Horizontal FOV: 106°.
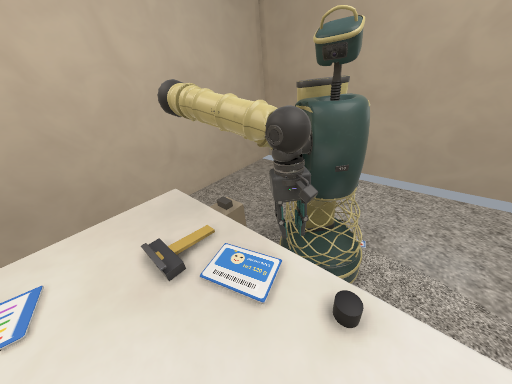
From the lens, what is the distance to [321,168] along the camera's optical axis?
35.69 inches

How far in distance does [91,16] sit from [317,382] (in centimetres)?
247.8

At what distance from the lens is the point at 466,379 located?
1.152 feet

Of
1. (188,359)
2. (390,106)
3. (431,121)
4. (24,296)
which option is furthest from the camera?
(390,106)

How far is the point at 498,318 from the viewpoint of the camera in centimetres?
103.0

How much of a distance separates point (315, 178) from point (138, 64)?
196.1cm

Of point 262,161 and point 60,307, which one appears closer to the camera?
point 60,307

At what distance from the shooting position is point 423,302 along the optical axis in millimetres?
1136

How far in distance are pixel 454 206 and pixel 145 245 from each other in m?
2.554

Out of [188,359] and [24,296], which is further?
[24,296]

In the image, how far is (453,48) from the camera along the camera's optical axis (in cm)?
163.9

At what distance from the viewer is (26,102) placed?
1.373 meters

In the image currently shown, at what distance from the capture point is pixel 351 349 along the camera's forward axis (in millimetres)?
405

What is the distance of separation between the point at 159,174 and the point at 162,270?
185.9cm

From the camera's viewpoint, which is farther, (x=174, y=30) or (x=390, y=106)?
(x=390, y=106)

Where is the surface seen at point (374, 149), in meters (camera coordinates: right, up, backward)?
(1.460, 0.524, -2.376)

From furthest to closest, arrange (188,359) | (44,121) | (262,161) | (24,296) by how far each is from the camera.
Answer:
1. (262,161)
2. (44,121)
3. (24,296)
4. (188,359)

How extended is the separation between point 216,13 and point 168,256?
271.9 centimetres

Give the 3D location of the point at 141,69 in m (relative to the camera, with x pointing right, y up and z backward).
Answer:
(-1.076, 1.152, -1.813)

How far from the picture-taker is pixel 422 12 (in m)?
1.667

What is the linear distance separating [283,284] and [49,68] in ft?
7.045

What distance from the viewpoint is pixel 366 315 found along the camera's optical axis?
458mm

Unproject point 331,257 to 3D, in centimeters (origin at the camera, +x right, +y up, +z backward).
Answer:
(43.6, -37.8, -111.4)
